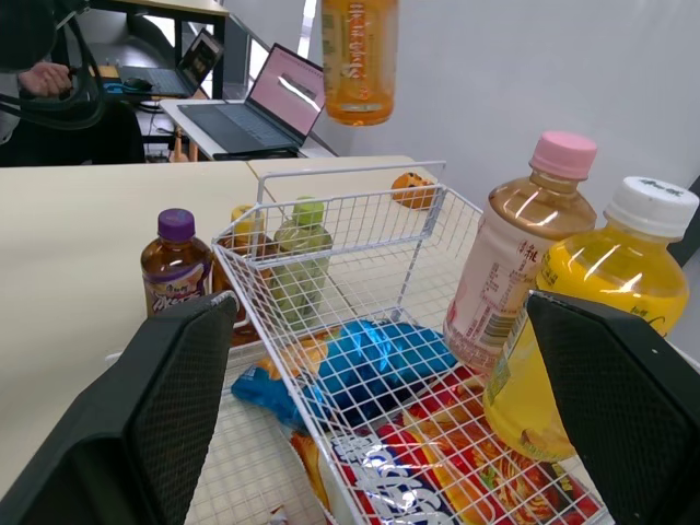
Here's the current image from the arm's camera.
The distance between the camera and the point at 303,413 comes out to 20.1 centimeters.
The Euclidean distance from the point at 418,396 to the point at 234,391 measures 16.4 centimeters.
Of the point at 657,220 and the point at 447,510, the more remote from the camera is the point at 447,510.
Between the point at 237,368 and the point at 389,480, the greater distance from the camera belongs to the point at 237,368.
